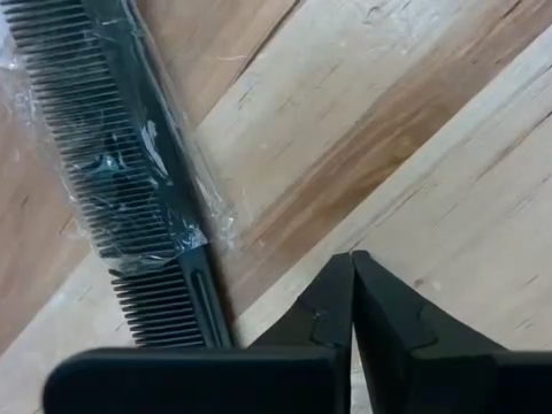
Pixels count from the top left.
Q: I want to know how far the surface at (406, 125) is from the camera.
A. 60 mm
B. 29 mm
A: A.
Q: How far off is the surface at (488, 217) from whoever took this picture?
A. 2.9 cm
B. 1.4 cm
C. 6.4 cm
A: C.
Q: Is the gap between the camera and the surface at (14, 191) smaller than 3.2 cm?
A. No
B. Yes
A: A.
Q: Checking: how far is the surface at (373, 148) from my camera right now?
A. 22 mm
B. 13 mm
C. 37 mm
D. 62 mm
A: D.
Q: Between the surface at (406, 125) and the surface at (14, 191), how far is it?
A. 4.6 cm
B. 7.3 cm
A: B.
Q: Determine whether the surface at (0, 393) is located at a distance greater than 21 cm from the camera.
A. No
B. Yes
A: A.
